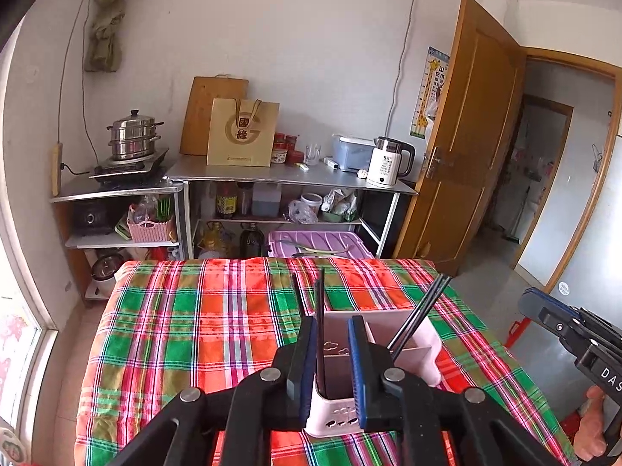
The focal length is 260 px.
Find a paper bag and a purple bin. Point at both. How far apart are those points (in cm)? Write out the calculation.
Paper bag: pixel (244, 132), depth ≈ 104.6 cm
Purple bin: pixel (316, 245), depth ≈ 142.2 cm
Offset in the image plane ≈ 59.0 cm
Depth offset = 142.2 − 104.6 = 37.6 cm
Total distance = √(offset in the image plane² + depth offset²) = √(59.0² + 37.6²) = 70.0 cm
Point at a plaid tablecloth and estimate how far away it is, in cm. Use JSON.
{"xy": [209, 333], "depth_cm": 37.5}
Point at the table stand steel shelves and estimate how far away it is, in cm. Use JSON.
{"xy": [291, 179], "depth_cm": 108.3}
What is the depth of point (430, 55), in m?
1.29
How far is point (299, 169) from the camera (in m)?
1.24
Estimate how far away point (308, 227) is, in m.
1.55
